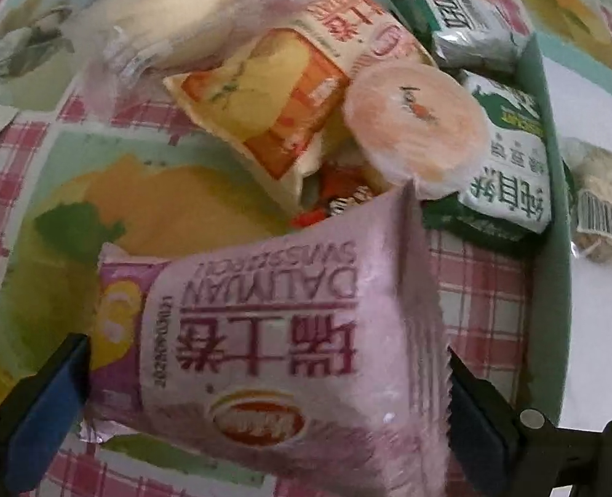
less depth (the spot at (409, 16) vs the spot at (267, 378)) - The spot at (267, 378)
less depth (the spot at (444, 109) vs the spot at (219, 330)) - The spot at (219, 330)
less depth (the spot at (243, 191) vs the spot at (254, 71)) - The spot at (254, 71)
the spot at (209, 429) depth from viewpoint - 69 mm
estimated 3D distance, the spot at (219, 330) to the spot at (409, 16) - 169 mm
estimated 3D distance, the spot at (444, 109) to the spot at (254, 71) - 61 mm
